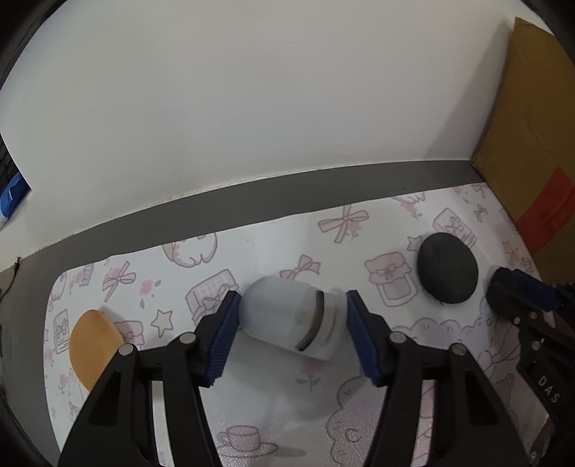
Question: Guess how far the surface at [324, 347] is from the lens. [inches]
Answer: 3.9

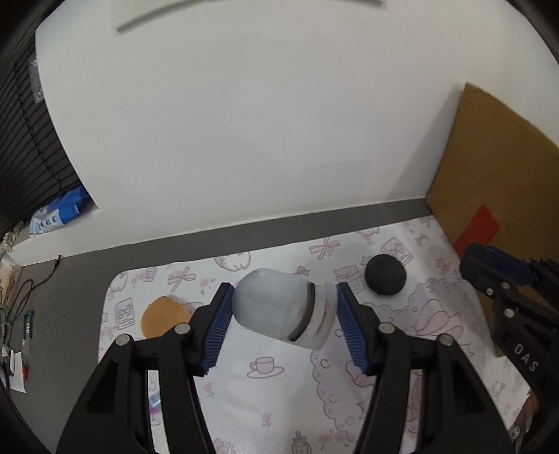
Question: Guess how far the surface at [162, 258] is from the lens. [inches]
Answer: 10.4

